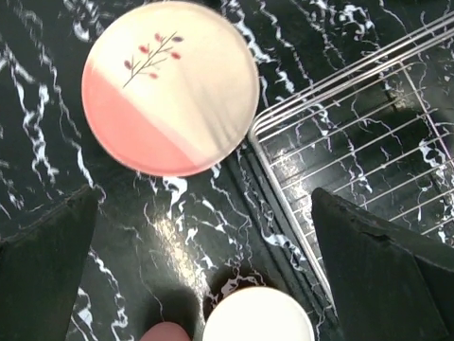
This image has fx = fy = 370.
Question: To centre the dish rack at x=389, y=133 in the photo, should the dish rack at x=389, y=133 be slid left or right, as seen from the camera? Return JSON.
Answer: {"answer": "left"}

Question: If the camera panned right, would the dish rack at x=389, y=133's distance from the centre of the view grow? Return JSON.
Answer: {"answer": "no"}

